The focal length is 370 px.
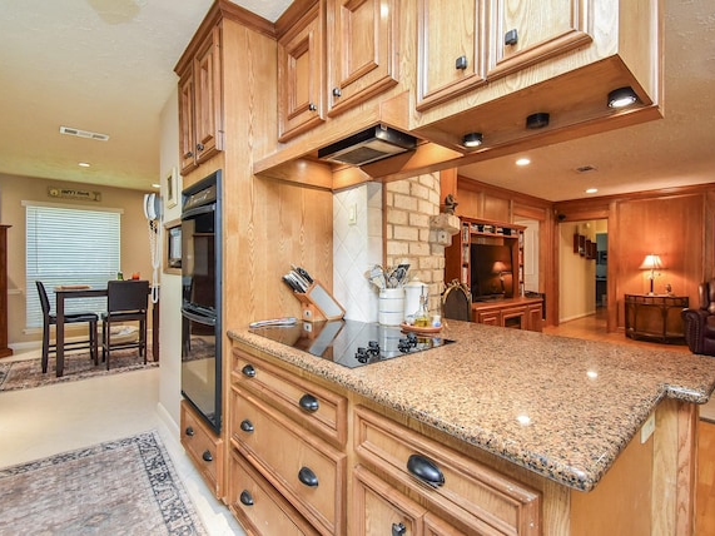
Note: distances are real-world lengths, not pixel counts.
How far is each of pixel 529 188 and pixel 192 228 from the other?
5.38 m

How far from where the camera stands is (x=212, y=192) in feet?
6.06

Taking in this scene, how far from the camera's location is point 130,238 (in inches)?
243

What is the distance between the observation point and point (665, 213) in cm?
591

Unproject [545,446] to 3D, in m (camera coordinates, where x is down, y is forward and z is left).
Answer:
(0.30, 0.61, -0.32)

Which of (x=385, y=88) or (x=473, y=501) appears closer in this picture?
(x=473, y=501)

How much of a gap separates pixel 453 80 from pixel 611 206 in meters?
6.90

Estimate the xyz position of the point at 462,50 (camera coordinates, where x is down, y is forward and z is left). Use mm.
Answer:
(-590, 996, -287)

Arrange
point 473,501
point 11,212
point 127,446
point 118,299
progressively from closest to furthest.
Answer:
point 473,501 < point 127,446 < point 118,299 < point 11,212

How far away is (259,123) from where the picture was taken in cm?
187

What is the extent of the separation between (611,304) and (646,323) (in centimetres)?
77

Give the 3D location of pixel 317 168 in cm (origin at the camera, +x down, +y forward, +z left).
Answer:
(-55, 205, 22)

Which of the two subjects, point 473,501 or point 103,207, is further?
point 103,207

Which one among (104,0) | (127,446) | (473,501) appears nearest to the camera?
(473,501)

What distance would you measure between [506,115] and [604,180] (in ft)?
17.4

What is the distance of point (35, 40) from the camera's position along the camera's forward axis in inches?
81.0

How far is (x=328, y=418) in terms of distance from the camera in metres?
1.12

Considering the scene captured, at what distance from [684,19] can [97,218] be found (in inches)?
276

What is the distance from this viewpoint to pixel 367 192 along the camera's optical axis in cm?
192

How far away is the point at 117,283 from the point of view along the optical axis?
4359 mm

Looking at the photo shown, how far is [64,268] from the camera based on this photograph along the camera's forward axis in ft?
18.6

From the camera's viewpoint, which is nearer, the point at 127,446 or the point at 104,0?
the point at 104,0

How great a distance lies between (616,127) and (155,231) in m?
3.31
